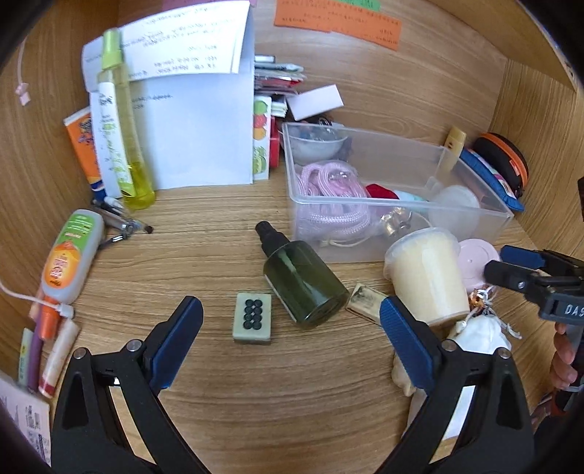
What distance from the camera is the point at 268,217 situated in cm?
23.3

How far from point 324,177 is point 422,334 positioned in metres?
0.205

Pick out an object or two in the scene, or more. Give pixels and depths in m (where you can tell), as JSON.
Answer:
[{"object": "dark green spray bottle", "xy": [300, 279], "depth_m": 0.138}, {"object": "cream-filled plastic cup", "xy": [427, 275], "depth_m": 0.125}, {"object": "mahjong tile", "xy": [252, 317], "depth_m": 0.139}, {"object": "orange-labelled bottle", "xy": [71, 255]}, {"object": "matchbox", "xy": [367, 302], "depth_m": 0.159}]

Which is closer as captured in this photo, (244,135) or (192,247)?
(192,247)

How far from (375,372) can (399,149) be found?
27.6 centimetres

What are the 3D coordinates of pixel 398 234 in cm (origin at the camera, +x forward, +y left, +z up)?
(17.3, -8.9, 0.1)

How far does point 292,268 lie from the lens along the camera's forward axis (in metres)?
0.143

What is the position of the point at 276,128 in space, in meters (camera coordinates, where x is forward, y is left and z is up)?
(0.253, 0.019, 0.132)

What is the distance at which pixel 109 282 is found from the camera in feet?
0.502

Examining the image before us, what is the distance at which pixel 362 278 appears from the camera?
188mm

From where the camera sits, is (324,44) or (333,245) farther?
(324,44)

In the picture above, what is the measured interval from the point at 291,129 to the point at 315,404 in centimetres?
27.4

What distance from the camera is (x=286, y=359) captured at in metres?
0.134

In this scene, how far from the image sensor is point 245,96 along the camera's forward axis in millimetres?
196

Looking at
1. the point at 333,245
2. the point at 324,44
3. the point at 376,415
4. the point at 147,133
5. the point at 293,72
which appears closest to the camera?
the point at 376,415

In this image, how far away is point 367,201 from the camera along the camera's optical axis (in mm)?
142

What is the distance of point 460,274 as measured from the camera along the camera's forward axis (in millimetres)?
128

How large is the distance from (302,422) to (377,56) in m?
0.463
